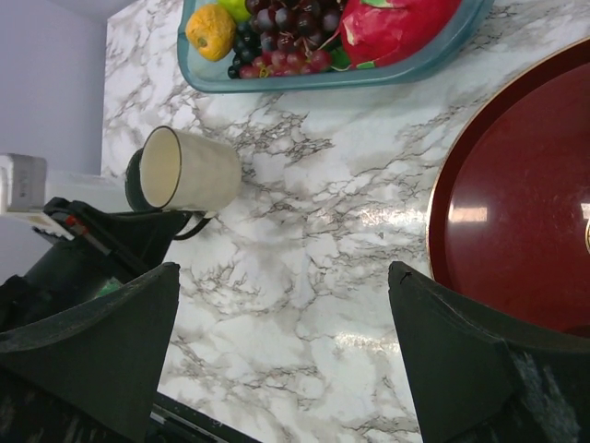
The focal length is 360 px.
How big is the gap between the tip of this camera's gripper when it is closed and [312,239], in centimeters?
28.3

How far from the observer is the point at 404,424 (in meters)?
0.359

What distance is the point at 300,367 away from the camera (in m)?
0.435

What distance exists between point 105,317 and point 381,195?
326mm

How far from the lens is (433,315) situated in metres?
0.098

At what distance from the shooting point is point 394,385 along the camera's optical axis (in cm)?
36.7

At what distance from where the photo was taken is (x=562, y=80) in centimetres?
28.8

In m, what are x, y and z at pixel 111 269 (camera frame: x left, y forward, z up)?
(0.165, 0.318, -0.041)

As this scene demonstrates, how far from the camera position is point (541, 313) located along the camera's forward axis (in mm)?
293

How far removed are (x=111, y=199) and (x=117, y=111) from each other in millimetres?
225

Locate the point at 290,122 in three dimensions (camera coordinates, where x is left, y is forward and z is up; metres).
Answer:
(0.008, 0.455, 0.127)

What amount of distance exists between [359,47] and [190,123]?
340 mm

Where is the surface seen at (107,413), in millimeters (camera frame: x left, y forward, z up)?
(49, 92, -49)

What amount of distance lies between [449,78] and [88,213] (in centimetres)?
35.2

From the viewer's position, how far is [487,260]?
0.317 metres

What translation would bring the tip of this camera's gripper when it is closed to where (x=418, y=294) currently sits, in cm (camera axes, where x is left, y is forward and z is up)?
(-4.3, -3.9, -0.2)

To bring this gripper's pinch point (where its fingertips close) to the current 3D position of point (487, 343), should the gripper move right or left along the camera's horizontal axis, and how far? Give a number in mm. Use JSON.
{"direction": "right", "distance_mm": 43}

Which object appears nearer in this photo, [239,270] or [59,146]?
[239,270]

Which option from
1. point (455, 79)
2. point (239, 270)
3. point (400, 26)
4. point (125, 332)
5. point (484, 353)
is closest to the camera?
point (484, 353)

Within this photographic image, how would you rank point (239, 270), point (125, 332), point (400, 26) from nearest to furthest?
1. point (125, 332)
2. point (400, 26)
3. point (239, 270)

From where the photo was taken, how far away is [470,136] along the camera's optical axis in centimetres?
31.6

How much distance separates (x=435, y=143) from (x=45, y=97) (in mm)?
723

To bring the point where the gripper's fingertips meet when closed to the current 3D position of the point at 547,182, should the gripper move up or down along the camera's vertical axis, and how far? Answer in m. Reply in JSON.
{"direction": "up", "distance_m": 0.053}

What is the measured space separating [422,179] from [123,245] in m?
0.292

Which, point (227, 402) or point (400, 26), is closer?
point (400, 26)

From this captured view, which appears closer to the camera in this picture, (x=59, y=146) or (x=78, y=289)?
(x=78, y=289)

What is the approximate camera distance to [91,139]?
0.755 m
